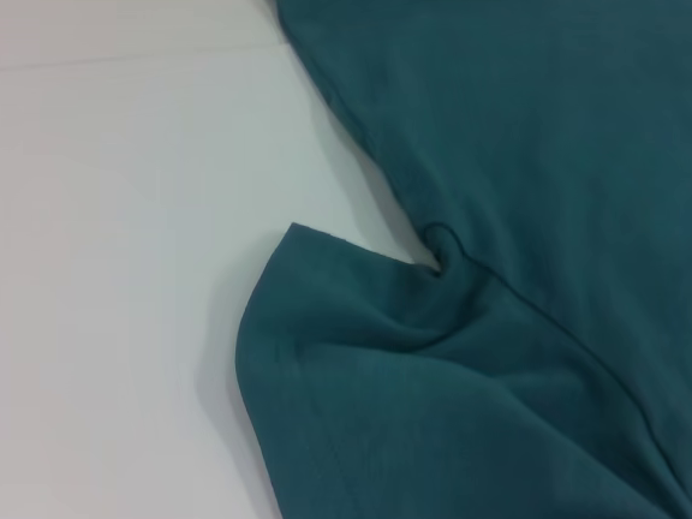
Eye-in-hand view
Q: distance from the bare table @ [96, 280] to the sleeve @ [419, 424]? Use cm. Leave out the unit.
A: 11.6
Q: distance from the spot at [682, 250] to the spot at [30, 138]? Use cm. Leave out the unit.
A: 25.1
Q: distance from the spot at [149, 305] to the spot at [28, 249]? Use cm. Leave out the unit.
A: 4.7
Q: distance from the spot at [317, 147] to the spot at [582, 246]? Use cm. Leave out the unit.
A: 11.0
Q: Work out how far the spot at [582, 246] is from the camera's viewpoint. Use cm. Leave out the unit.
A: 27.6
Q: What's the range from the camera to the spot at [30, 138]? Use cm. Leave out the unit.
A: 27.9
